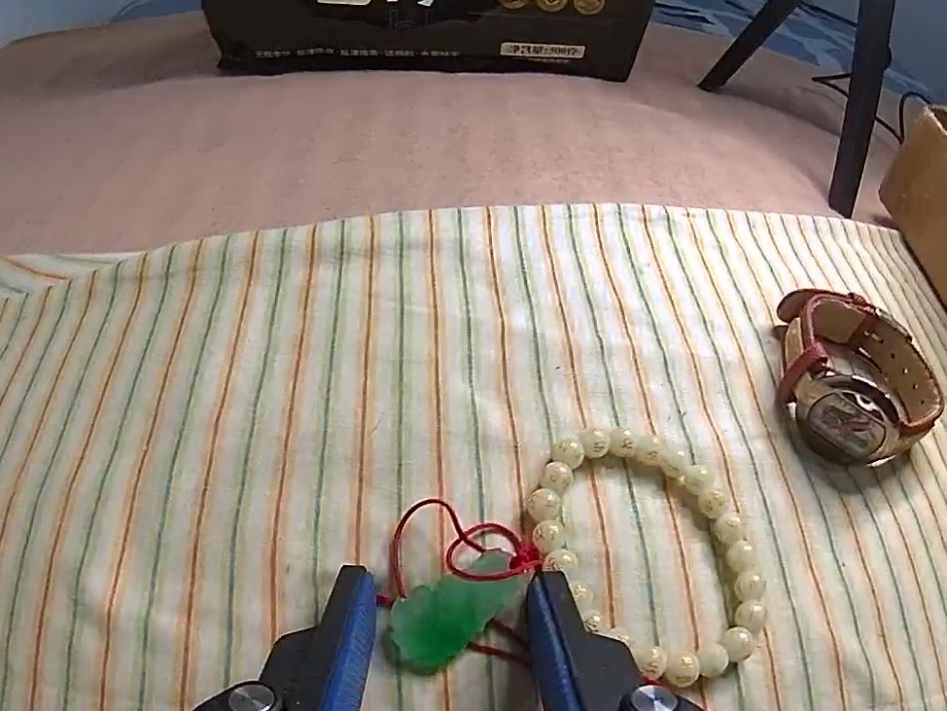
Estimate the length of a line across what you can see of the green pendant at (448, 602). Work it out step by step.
Real size ≈ 1.4 cm
Edges: (430, 583), (478, 635)
Apparent size = √((478 - 430)² + (635 - 583)²) = 71 px
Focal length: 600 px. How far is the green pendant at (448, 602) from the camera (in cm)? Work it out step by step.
Distance = focal length · real size / apparent size = 600 · 1.4 / 71 = 11.8 cm
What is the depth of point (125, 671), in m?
0.104
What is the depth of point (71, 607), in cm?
10.9
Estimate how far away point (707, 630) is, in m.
0.117
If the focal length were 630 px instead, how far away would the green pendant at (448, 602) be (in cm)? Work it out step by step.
Distance = focal length · real size / apparent size = 630 · 1.4 / 71 = 12.4 cm
